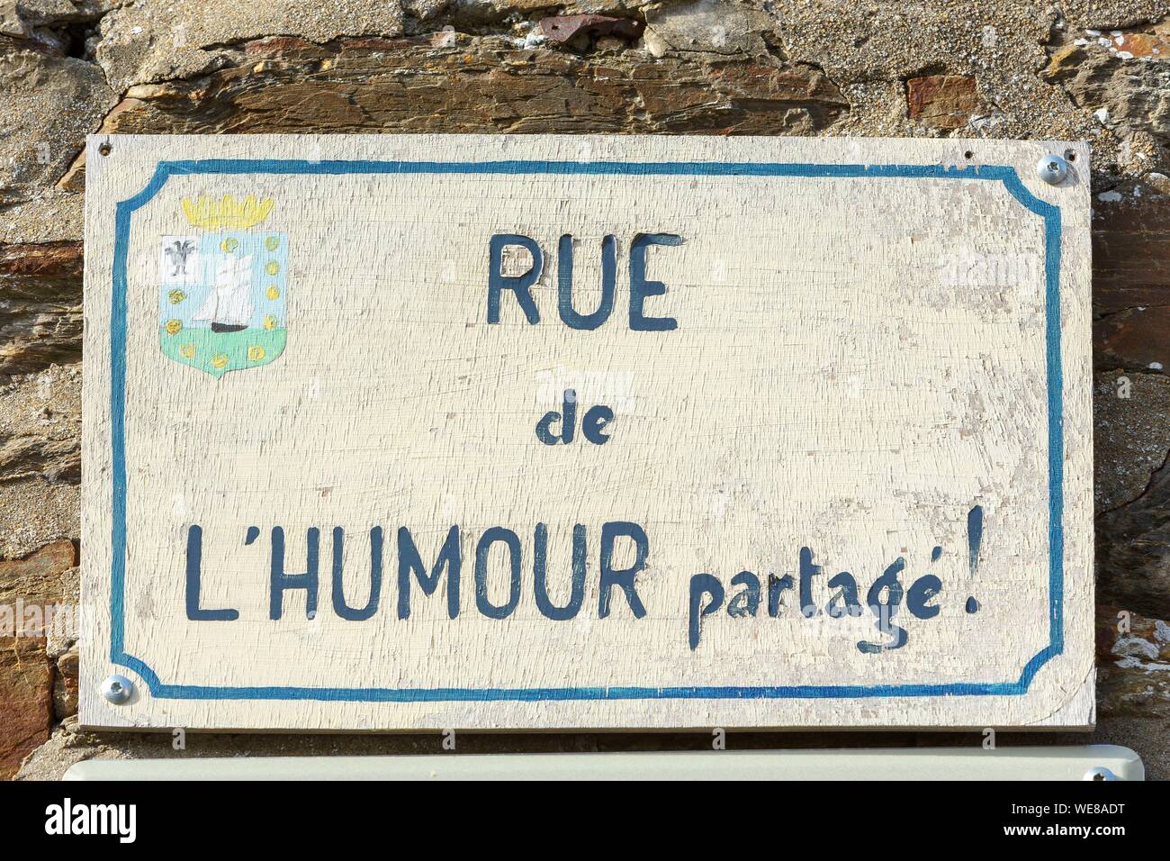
The span of the wooden sign board at x=586, y=437 along its longest direction is 17.6 inches.
The real-world distance between the wooden sign board at x=586, y=437 and the grey plate below sign at x=647, y=770 is approximately 5.9 inches.
In the real world, the longest dimension of the grey plate below sign at x=647, y=770 is about 18.8 inches.
